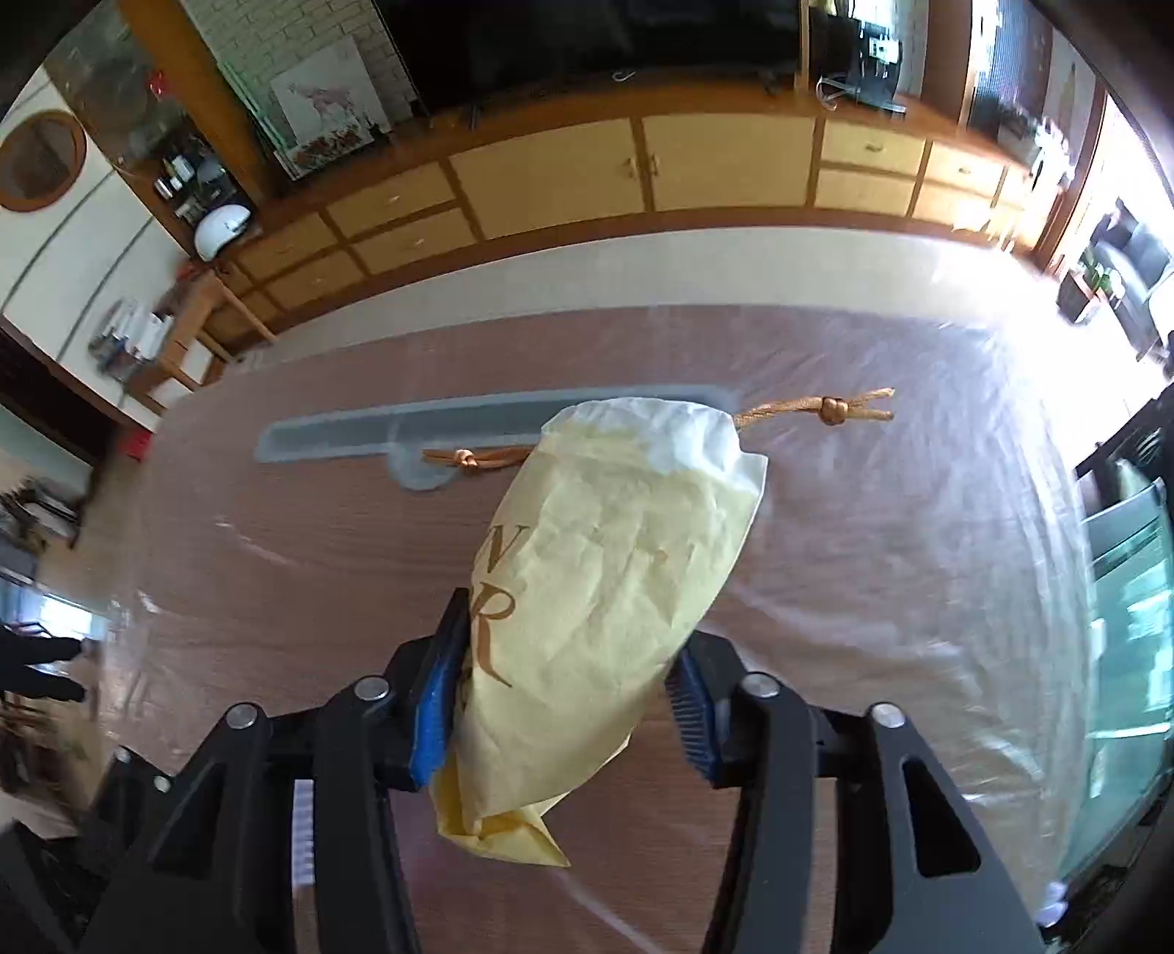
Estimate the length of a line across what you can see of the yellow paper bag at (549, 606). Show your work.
Real size ~ 5.0 cm
Edge pixels: (473, 564), (667, 671)
Size in the image = sqrt((667 - 473)**2 + (671 - 564)**2) = 222 px
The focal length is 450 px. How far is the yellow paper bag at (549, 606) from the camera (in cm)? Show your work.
Depth = focal length * real size / size in the image = 450 * 5.0 / 222 = 10.1 cm
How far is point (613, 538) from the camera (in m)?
0.099
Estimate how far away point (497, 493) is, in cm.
18.7
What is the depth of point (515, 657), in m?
0.090
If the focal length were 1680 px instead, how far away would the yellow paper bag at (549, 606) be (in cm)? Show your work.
Depth = focal length * real size / size in the image = 1680 * 5.0 / 222 = 37.8 cm
